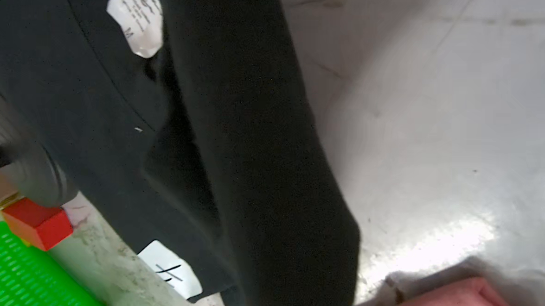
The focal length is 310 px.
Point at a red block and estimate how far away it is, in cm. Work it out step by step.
Location: (41, 225)
Edges: (15, 235), (61, 208)
Size in the image = √((61 - 15)² + (235 - 208)²) = 53 px
Physical size ≈ 5.1 cm
Depth = focal length · physical size / size in the image = 310 · 5.1 / 53 = 29.8 cm
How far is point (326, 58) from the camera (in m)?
0.124
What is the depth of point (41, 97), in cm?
20.1
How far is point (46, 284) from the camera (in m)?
0.351
